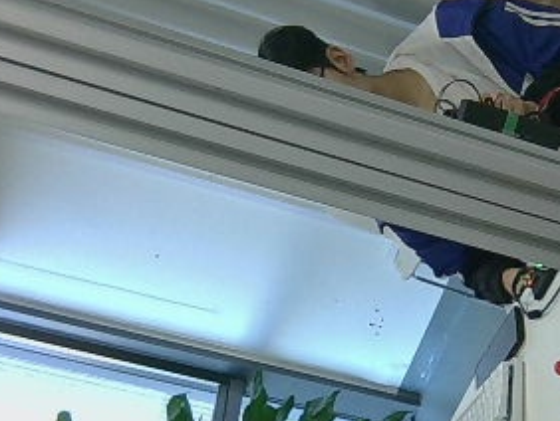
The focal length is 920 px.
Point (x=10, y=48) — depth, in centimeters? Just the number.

49

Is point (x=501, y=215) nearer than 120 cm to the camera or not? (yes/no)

Yes.

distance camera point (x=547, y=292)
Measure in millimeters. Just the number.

1279

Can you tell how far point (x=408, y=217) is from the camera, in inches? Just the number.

20

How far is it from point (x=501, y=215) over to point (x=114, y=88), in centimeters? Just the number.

22

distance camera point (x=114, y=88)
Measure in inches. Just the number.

19

